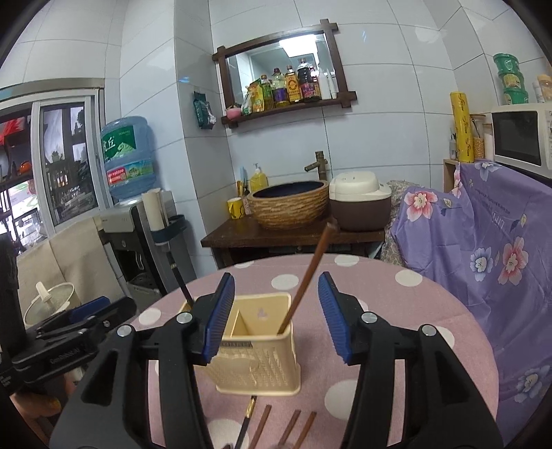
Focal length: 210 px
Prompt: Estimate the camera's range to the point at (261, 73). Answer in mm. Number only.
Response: 1038

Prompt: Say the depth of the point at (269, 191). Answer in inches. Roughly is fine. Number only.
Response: 43

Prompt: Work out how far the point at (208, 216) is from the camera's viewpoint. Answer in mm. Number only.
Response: 1039

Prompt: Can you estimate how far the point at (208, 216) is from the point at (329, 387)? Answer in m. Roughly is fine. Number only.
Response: 0.95

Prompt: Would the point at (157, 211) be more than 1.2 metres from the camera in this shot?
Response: No.

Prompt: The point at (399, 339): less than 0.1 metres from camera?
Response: Yes.

